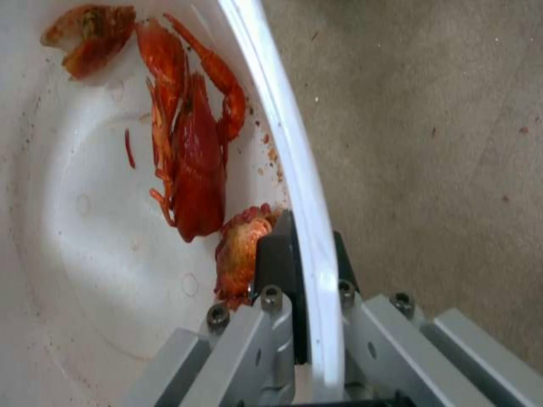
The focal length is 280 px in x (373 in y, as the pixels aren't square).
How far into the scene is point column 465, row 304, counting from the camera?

About 67.1 cm from the camera.

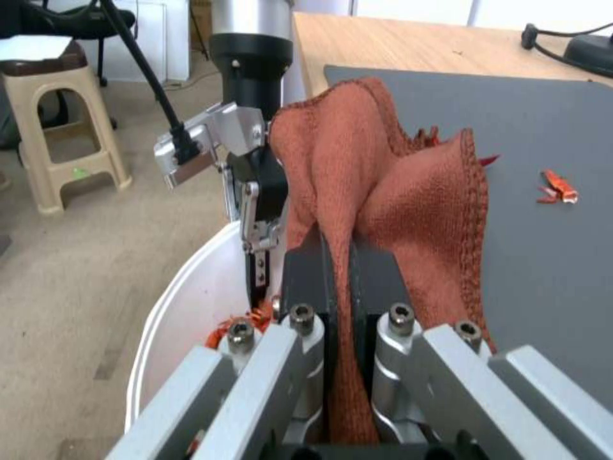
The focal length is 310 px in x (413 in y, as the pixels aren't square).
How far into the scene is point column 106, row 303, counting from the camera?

About 102.2 cm from the camera.

